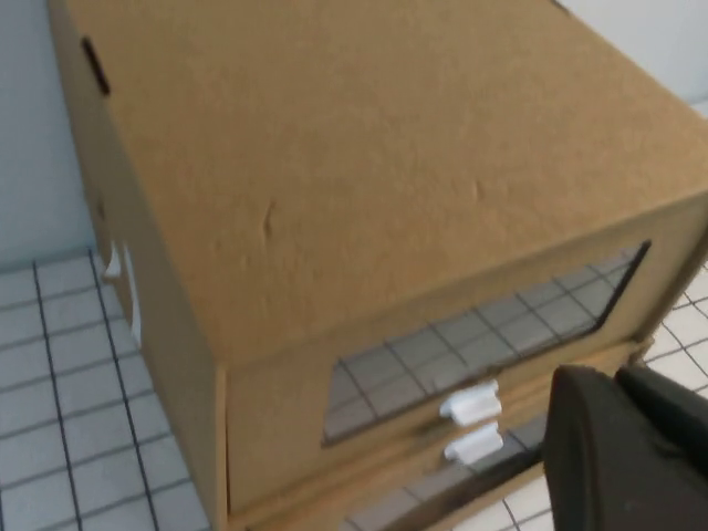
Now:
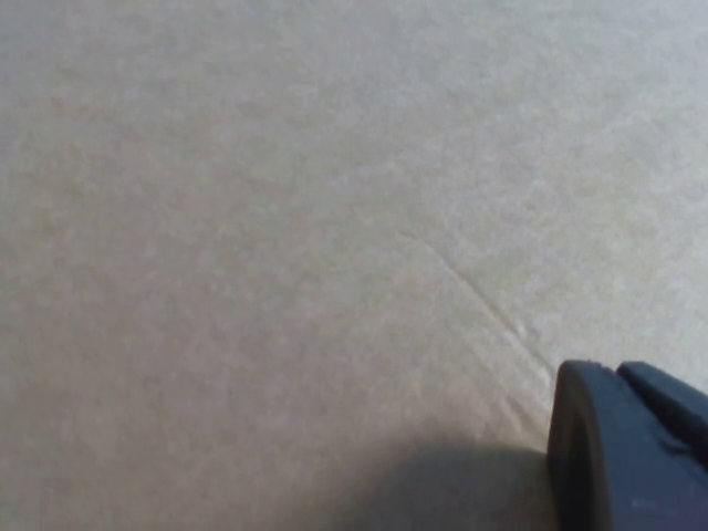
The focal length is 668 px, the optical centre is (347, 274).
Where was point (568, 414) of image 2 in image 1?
on the gripper
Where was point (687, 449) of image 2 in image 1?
on the gripper
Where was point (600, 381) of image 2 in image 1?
on the gripper
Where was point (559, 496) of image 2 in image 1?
on the gripper
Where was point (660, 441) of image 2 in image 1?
on the gripper
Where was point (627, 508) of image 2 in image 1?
on the gripper
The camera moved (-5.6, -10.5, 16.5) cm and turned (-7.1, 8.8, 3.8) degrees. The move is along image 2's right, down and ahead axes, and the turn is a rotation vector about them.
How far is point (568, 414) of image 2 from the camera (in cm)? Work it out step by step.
Same point in image 1: it moves with the camera, so can't triangulate
Estimated depth ≈ 10.7 cm
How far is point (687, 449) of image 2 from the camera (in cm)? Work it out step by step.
Same point in image 1: it moves with the camera, so can't triangulate
Estimated depth ≈ 8.7 cm
